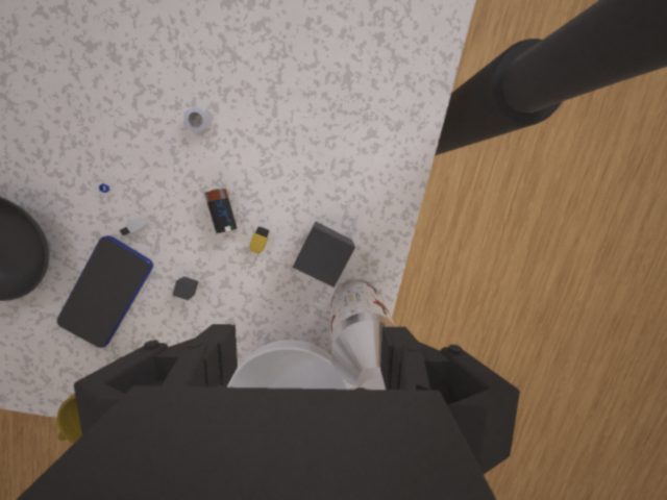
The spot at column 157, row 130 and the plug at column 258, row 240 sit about 174mm from each other.
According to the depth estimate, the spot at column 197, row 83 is 340mm from the camera.
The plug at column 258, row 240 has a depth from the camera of 364mm.
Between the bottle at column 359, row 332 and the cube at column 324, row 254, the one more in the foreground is the bottle.
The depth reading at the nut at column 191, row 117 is 340mm.
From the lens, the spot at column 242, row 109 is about 347mm away.
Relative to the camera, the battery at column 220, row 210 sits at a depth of 345mm.
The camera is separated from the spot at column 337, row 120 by 350mm.
